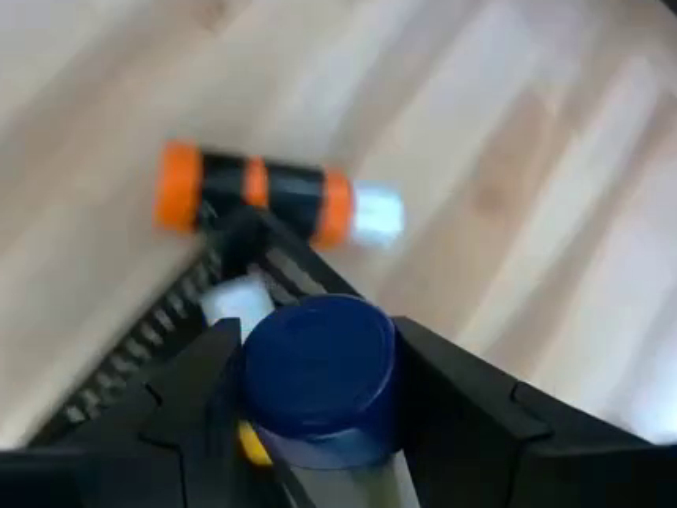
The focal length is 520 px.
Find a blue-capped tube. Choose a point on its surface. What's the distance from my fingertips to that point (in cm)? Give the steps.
Where the fingertips would meet: at (325, 349), depth ≈ 10.9 cm
Blue-capped tube: at (314, 369), depth ≈ 8.9 cm
Ahead = object depth - fingertip depth = 8.9 - 10.9 = -2.0 cm
Right of the fingertips ≈ -0.4 cm
Down from the fingertips ≈ 0.0 cm
Total distance = √(ahead² + right² + down²) = √((-2.0)² + (-0.4)² + 0.0²) = 2.0 cm
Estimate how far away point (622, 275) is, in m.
0.27
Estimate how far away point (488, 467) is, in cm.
6.9
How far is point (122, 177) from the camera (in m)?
0.22
